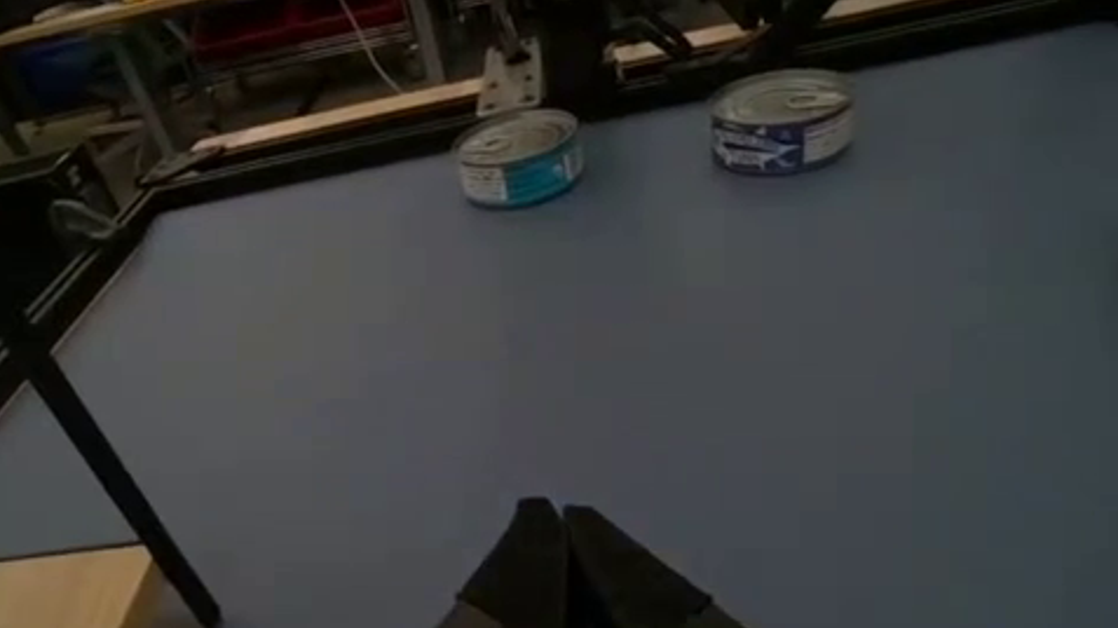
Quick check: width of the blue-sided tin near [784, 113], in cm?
~7.9 cm.
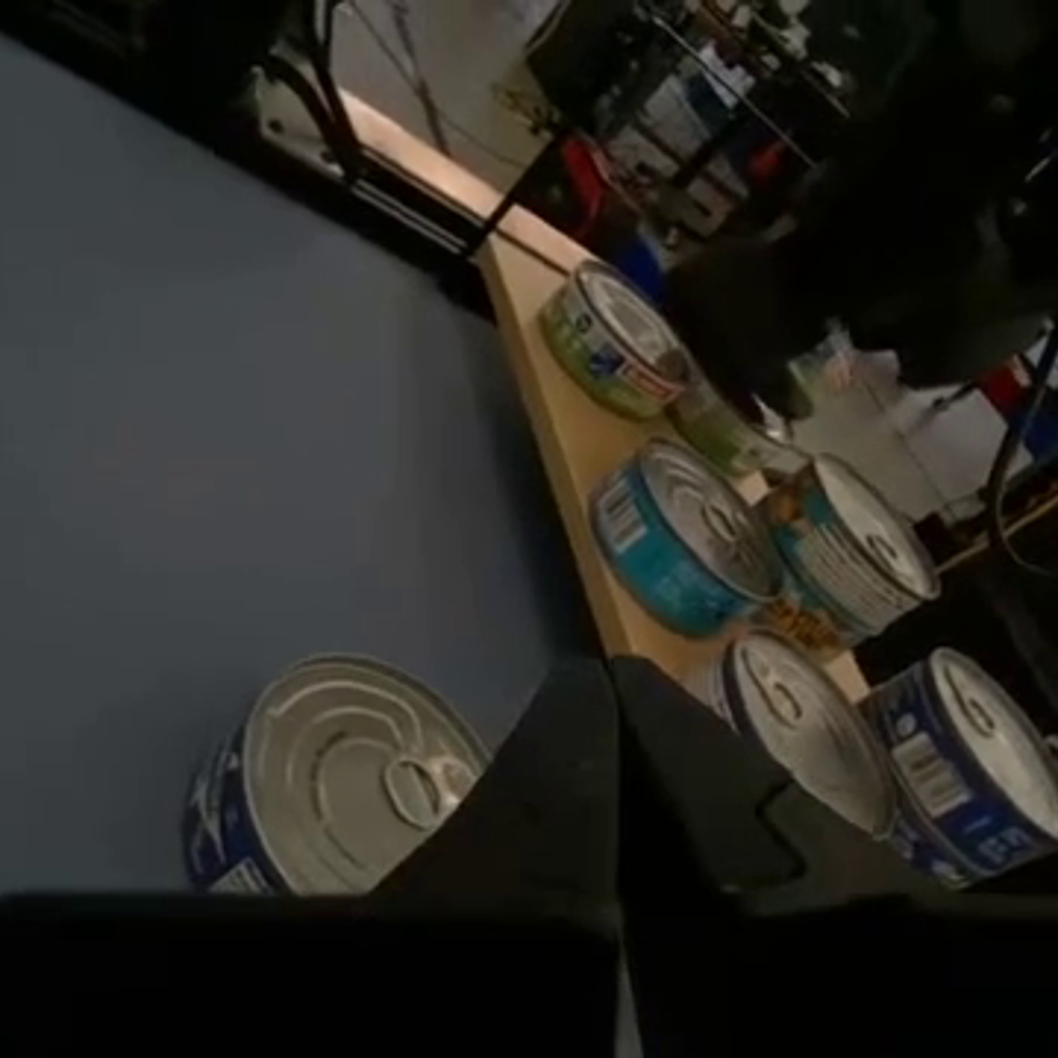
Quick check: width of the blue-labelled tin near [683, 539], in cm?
~7.6 cm.
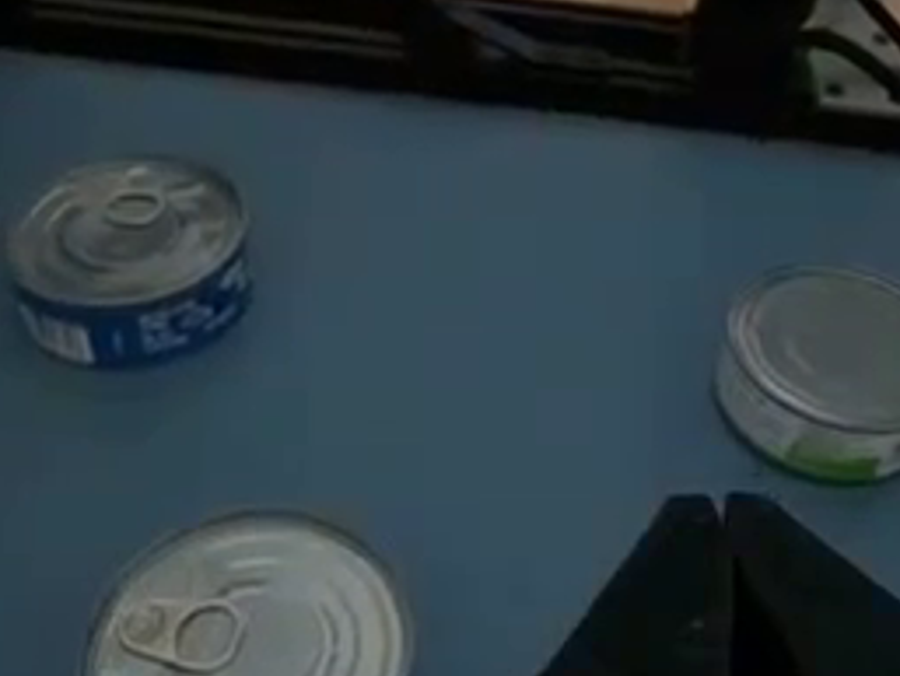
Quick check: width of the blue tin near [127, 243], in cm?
~7.7 cm.
